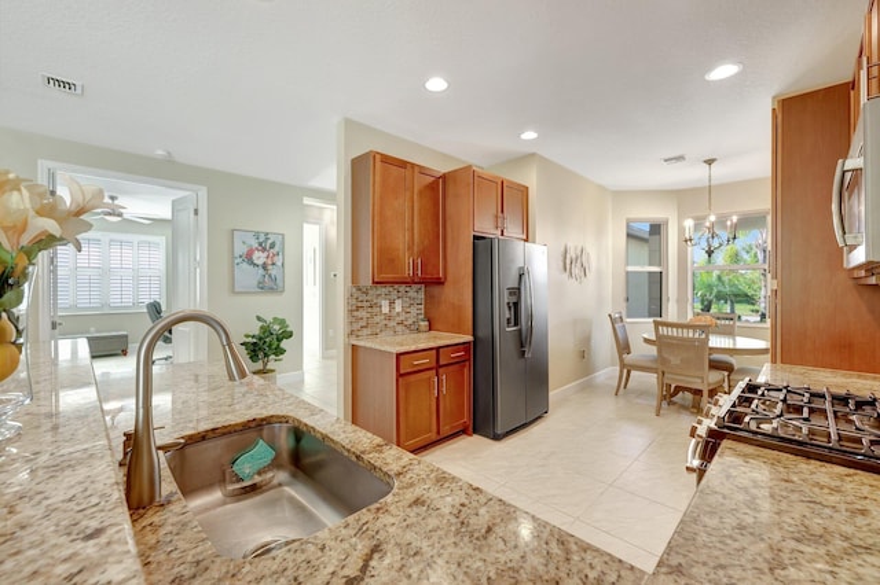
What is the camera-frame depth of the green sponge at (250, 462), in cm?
101.4
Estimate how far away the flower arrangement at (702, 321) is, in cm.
418.0
